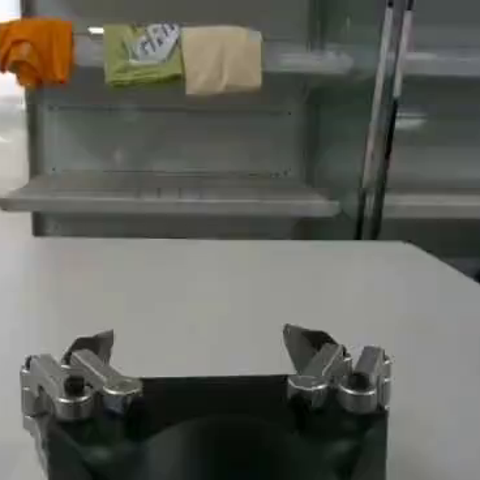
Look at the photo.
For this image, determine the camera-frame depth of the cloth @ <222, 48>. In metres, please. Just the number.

1.035

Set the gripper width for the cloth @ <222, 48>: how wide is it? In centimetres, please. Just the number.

18.6

